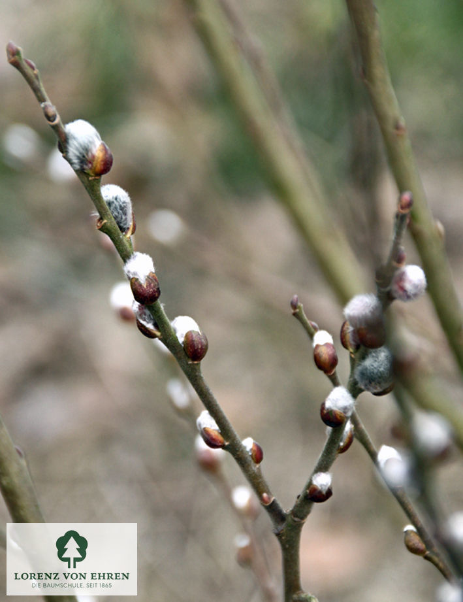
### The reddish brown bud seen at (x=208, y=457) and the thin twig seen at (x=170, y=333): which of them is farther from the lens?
The reddish brown bud.

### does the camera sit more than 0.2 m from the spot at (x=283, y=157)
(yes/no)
Yes.

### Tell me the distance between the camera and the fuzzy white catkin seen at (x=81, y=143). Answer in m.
0.216 m.

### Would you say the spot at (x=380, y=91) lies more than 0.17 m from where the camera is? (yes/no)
Yes.

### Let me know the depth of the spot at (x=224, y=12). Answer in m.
0.386 m.

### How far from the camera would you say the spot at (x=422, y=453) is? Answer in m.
0.220 m.

